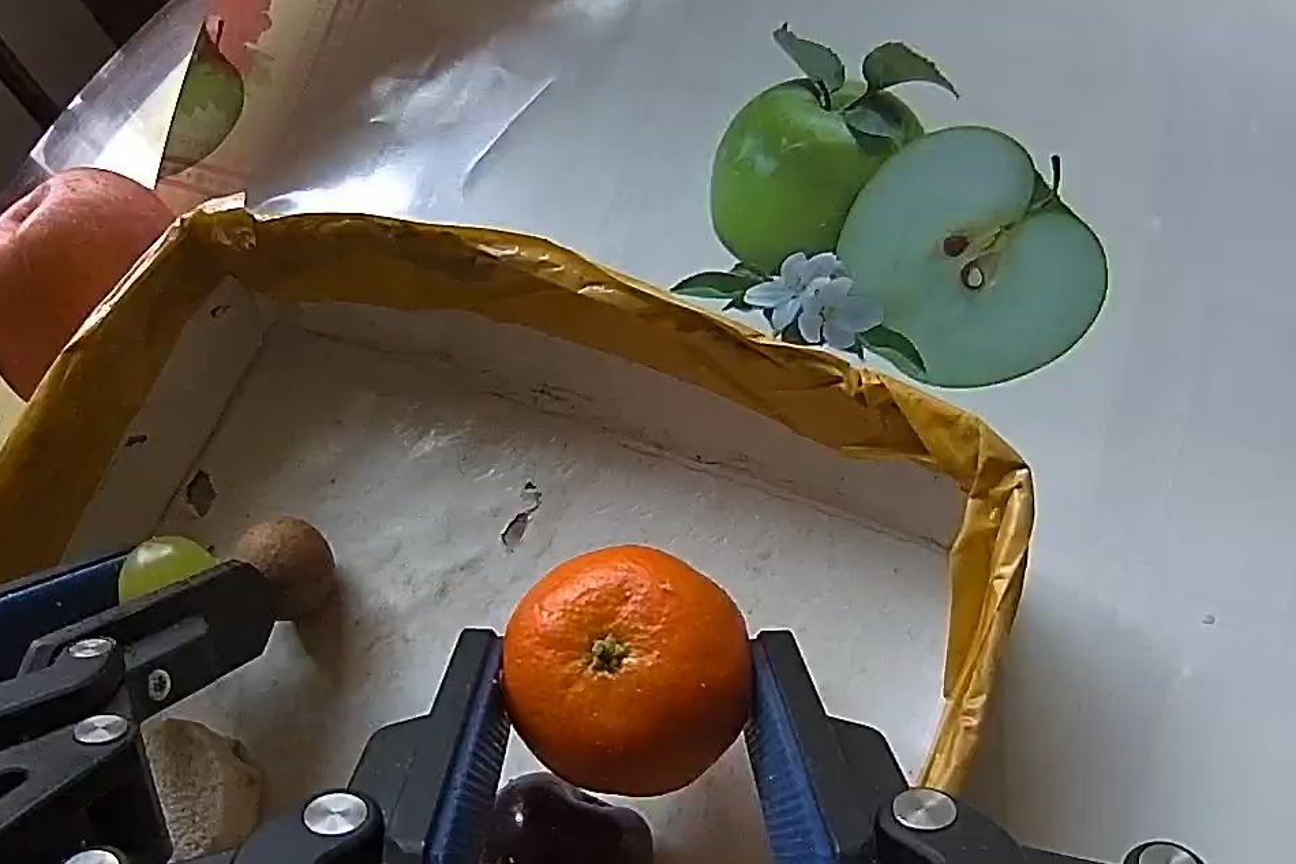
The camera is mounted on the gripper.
Q: Real-world size check: the apple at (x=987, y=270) or the small orange at (x=622, y=677), which is smaller? Format: JSON
A: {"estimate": "small orange"}
Q: To get to the shallow yellow-rimmed tray at (x=478, y=406), must the apple move right or left in the picture? Format: JSON
A: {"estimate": "left"}
Q: in this photo, which way does the small orange at (x=622, y=677) have to slide to end up at the apple: right or left? Format: JSON
A: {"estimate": "right"}
Q: When the shallow yellow-rimmed tray at (x=478, y=406) is moved to the small orange at (x=622, y=677), is the motion up or down in the image? Format: JSON
A: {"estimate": "down"}
Q: To get the apple onto the small orange at (x=622, y=677), is the required image direction down or up? Format: JSON
A: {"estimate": "down"}
